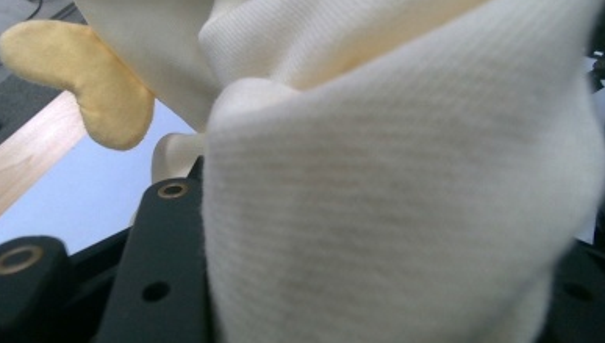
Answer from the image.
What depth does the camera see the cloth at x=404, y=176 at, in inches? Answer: About 1.8 in
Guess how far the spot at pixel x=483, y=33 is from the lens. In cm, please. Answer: About 4.4 cm
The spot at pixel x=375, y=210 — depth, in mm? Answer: About 47 mm
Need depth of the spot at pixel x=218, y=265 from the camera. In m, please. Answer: About 0.058 m
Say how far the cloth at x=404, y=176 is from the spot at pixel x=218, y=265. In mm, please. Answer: About 34 mm
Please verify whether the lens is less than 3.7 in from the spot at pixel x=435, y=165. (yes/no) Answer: Yes
